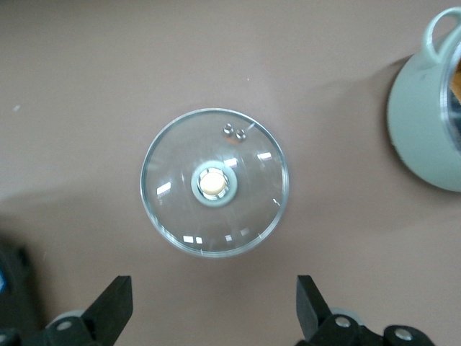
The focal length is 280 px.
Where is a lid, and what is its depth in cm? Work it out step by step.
Pixel: (173, 209)
Edges: (215, 108), (215, 257)
Size in pixels = 257 - 108 = 149 px
Actual size ≈ 24.1 cm
Depth = focal length * actual size / size in pixels = 280 * 24.1 / 149 = 45.3 cm
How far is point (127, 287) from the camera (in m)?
0.14
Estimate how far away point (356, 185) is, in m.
0.46
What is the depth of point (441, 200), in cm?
45.9
